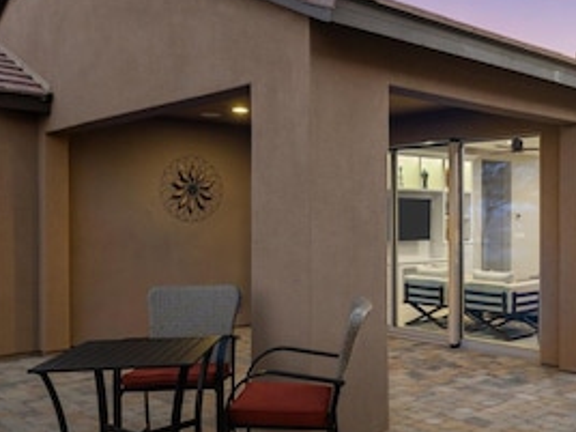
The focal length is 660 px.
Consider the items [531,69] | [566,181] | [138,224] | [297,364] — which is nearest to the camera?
[297,364]

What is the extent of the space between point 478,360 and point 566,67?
3.06 metres

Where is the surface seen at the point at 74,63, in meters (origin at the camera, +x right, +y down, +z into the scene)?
(-1.98, -1.48, 7.05)

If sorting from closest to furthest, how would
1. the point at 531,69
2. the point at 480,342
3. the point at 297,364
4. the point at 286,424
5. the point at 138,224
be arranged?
the point at 286,424 → the point at 297,364 → the point at 531,69 → the point at 480,342 → the point at 138,224

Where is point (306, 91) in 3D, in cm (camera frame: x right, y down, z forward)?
(13, -75, 403)

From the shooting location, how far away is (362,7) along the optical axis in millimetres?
3944

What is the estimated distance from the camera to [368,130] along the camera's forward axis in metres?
4.33

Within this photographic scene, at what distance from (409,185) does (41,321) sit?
4242mm

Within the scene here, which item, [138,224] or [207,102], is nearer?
[207,102]

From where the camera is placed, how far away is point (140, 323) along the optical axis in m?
8.16

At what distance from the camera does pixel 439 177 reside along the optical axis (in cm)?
776

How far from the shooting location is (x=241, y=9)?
457cm

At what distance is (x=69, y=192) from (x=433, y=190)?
4024 mm

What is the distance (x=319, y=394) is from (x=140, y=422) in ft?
7.07

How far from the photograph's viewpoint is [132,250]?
8.14 meters

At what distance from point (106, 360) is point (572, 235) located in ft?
14.4

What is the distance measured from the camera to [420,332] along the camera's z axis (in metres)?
7.69

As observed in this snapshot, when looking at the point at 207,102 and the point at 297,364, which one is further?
the point at 207,102

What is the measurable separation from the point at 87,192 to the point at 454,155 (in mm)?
4035

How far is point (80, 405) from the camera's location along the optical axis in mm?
5569

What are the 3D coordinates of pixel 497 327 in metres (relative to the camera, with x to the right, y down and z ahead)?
(2.53, 1.36, 7.62)

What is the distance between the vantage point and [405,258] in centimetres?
806
